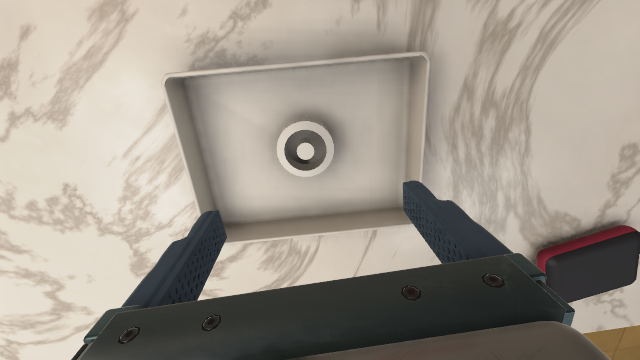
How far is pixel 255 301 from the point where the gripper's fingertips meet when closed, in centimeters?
9.4

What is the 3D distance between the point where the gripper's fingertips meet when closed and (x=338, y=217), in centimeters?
16.7

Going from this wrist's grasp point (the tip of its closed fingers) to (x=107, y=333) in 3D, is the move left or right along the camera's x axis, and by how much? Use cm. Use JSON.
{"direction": "left", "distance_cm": 5.0}

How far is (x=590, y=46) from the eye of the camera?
0.28m

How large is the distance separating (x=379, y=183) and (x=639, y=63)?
0.31 meters

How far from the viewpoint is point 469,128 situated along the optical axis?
30.9 centimetres

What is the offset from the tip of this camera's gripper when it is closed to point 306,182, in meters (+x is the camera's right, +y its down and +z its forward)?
(-0.012, -0.015, 0.156)

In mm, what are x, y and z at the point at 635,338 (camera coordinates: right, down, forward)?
(1874, 941, 1580)

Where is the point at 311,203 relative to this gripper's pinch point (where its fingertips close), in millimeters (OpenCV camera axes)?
(-6, 11, 167)

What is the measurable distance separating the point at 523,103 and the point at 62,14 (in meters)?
0.48

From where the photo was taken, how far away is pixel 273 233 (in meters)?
0.30

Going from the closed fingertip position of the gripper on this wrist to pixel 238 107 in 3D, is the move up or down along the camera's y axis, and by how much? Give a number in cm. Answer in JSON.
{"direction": "up", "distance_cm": 9.6}

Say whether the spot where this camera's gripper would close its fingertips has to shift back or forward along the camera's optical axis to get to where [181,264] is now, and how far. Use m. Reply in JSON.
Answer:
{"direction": "back", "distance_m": 0.050}

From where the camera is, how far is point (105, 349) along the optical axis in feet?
0.21

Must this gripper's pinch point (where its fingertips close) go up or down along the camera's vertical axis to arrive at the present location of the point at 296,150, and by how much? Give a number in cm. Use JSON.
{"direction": "up", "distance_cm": 5.1}

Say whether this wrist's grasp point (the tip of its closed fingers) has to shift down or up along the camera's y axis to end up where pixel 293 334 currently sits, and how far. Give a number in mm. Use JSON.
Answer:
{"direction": "down", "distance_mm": 17}

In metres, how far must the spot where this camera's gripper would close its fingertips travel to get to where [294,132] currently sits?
0.12

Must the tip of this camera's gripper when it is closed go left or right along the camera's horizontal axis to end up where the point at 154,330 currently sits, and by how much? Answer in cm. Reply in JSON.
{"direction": "left", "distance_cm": 3.7}

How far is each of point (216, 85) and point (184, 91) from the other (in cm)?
3.2

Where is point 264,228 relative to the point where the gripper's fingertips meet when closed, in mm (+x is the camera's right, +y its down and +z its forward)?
(-62, 39, 153)
